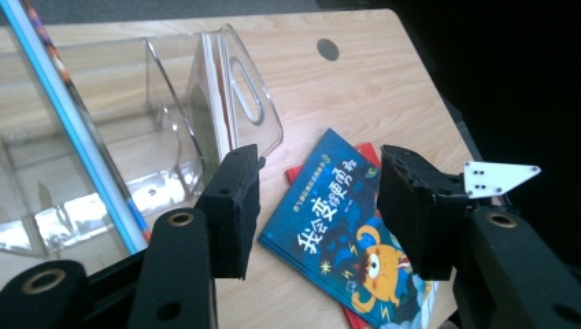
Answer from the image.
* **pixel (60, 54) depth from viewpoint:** 0.25 m.
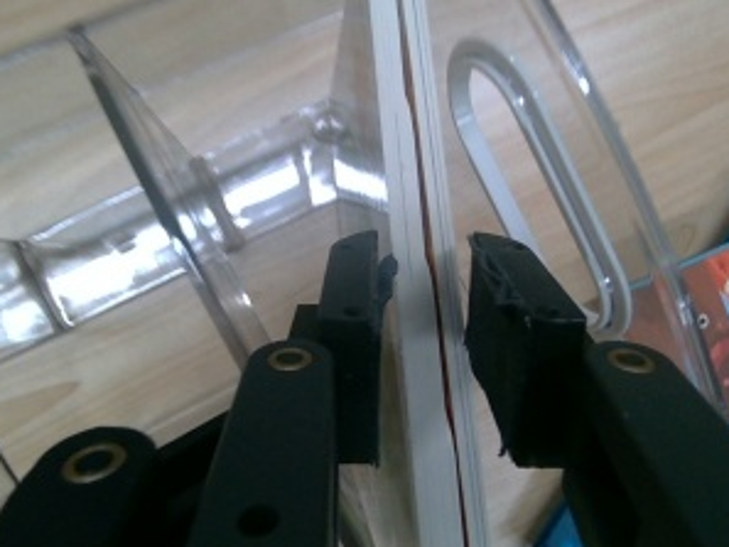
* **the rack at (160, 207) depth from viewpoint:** 0.11 m.
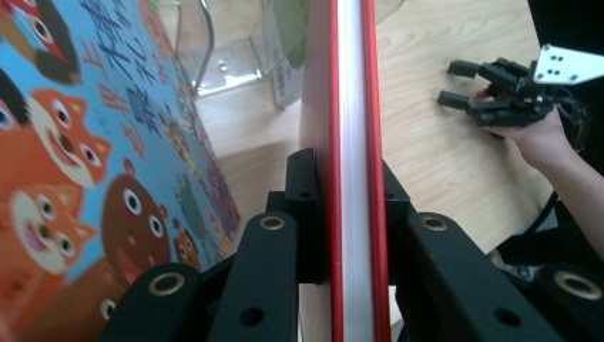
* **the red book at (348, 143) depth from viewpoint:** 0.08 m.
